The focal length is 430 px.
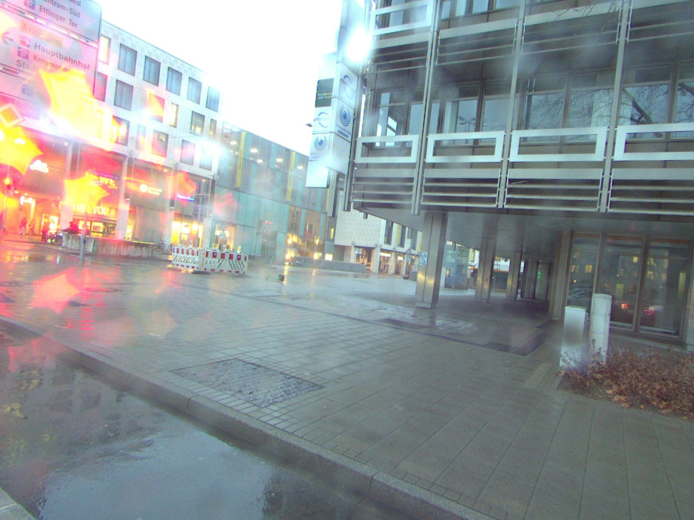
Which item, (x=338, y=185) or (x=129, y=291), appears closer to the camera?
(x=129, y=291)

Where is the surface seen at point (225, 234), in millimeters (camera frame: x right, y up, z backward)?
(-6059, 1239, -22095)

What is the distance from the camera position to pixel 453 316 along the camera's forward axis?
1275 cm

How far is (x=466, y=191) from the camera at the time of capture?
1305 centimetres

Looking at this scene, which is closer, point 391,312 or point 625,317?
point 391,312

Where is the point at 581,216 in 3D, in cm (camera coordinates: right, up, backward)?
(640, 114, -1132)

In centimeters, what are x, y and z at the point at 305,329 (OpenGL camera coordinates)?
(-78, -126, -817)

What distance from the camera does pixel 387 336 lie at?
835 cm

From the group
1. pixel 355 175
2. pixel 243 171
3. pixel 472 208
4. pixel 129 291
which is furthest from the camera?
pixel 243 171

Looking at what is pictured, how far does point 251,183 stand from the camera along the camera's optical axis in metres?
64.2

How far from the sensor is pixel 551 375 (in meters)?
6.54

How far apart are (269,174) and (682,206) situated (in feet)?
199

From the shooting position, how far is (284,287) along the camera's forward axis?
54.1 ft

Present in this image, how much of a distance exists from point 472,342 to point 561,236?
8.24 metres

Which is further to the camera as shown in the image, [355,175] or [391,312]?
[355,175]

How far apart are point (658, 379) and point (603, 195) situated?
21.0ft

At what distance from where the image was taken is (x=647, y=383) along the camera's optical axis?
18.4 ft

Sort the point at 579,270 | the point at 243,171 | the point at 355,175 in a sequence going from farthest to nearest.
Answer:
1. the point at 243,171
2. the point at 579,270
3. the point at 355,175

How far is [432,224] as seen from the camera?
1405 centimetres

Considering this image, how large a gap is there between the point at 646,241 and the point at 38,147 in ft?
164

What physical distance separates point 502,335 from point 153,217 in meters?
50.7

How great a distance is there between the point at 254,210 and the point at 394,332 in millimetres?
13359

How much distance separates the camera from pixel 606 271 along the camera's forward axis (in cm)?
1366
